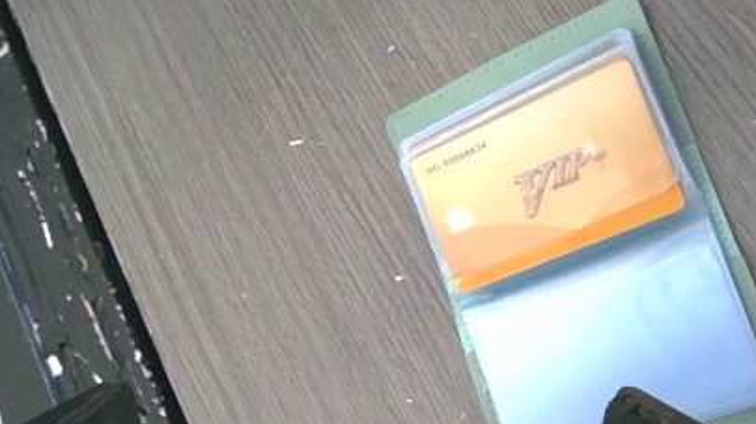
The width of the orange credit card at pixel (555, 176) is 5.4 centimeters.
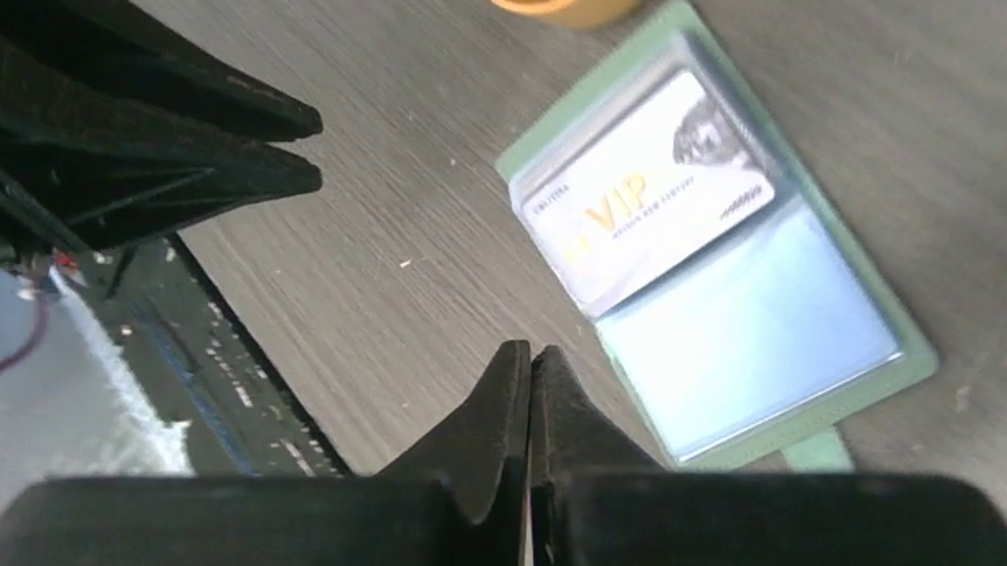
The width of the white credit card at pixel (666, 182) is 5.5 centimeters.
